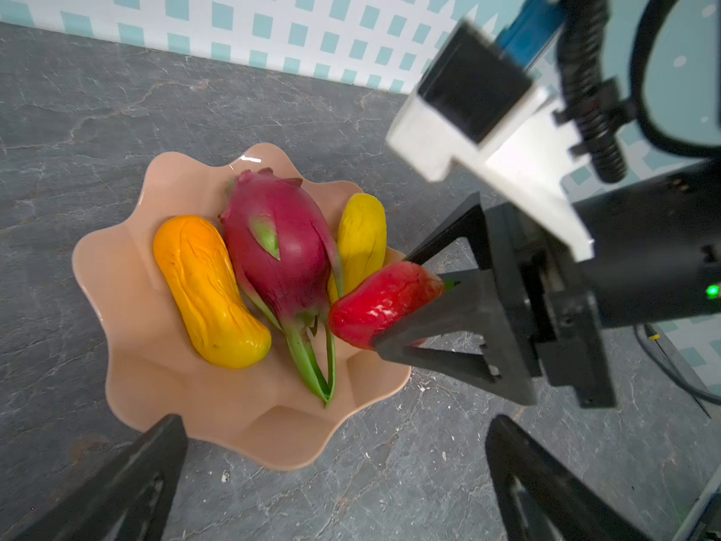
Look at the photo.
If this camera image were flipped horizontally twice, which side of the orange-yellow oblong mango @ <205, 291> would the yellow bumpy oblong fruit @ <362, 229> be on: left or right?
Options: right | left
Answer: right
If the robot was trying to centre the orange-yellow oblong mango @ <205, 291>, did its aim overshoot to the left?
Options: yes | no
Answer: no
